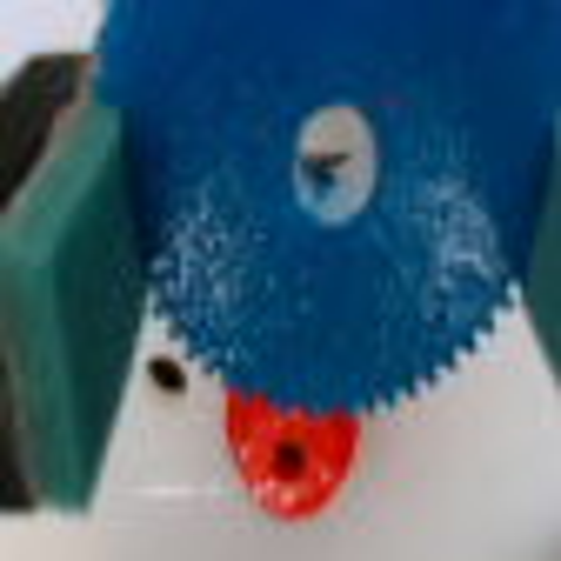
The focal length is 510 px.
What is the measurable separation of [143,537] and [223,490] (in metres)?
0.08

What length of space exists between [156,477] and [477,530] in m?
0.25

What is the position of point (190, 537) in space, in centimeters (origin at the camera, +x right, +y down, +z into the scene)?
(-7.1, 19.5, 35.4)

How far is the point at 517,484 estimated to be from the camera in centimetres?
34.8

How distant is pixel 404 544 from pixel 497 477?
87mm

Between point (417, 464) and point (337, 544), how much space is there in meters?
0.09

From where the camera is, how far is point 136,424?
12.77 inches

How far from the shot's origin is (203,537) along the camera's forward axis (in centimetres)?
35.2

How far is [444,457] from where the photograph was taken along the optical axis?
330mm

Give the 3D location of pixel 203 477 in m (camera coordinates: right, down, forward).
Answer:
(-0.056, 0.139, 0.339)

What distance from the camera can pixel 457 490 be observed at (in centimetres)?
34.2

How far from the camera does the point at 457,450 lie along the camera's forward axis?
1.084 ft

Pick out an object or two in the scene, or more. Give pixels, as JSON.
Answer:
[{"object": "bright blue toothed plastic gear", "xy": [317, 237]}]

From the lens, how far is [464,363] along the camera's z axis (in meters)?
0.31

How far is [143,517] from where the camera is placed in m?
0.35
